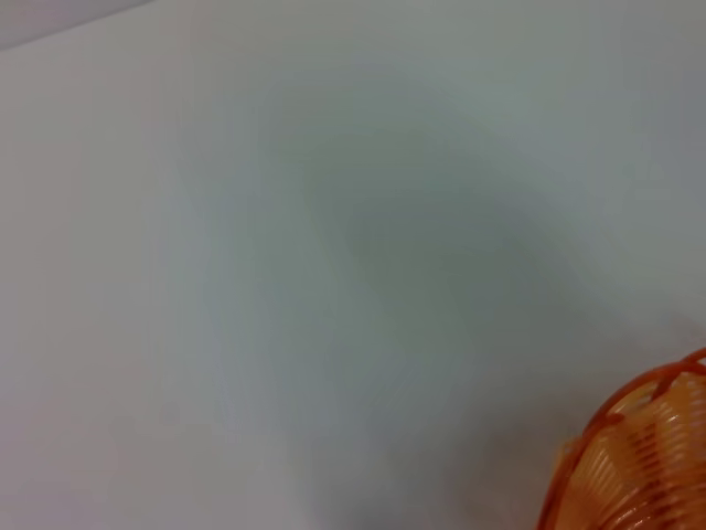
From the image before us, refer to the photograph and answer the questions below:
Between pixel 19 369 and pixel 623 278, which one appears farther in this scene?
pixel 623 278

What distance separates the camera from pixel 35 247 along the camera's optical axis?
0.758 ft

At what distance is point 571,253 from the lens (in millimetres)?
265

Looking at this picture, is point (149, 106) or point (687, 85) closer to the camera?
point (149, 106)

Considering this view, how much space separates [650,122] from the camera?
30.8 centimetres

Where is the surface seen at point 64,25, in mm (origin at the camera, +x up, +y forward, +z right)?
(101, 282, -117)

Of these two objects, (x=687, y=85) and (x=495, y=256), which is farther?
(x=687, y=85)

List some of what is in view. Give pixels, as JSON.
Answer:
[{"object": "basket", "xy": [646, 470]}]

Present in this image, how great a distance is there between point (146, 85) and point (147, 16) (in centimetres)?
4.0

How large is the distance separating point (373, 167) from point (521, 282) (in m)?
0.074

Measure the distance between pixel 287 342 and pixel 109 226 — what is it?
0.076 metres

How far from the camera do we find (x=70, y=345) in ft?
0.711

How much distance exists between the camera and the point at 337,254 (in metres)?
0.248

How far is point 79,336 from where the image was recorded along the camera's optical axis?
218 mm

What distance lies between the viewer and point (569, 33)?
1.079ft

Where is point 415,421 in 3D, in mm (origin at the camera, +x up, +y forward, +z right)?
(-50, 221, 23)

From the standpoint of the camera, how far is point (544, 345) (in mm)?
243

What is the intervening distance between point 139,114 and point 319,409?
0.450 feet
